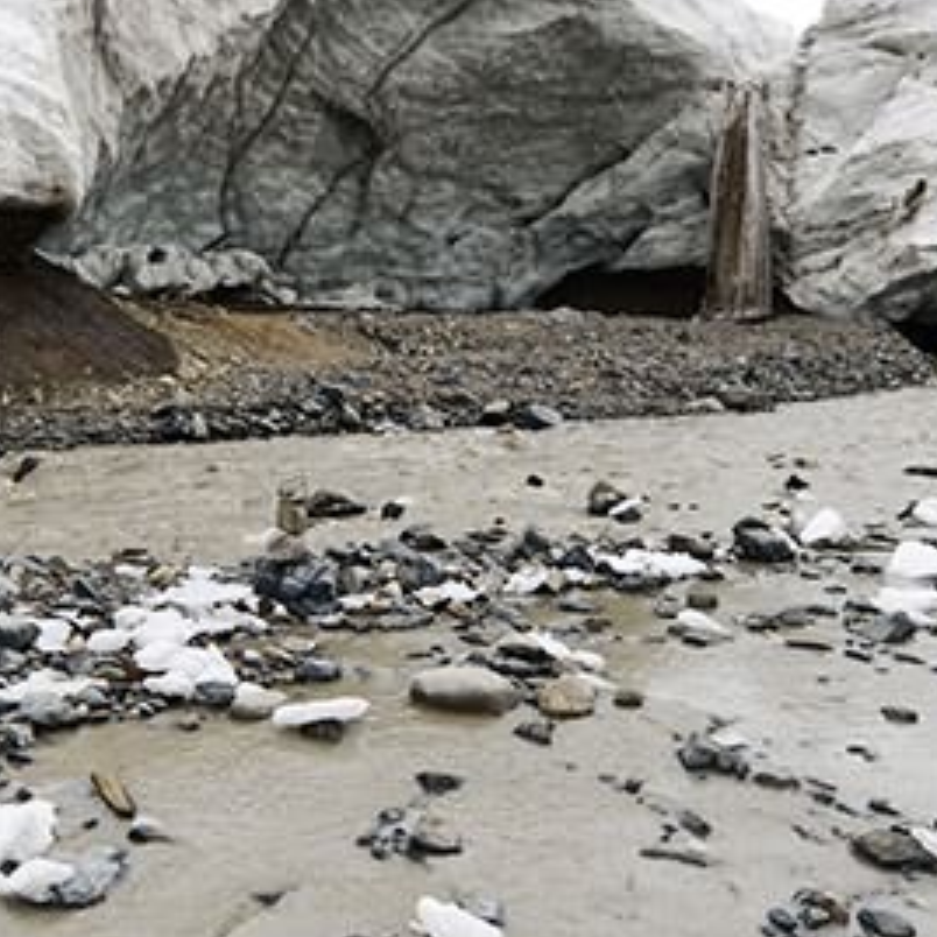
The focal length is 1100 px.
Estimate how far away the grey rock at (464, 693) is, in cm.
343.6
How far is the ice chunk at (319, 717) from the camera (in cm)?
329.1
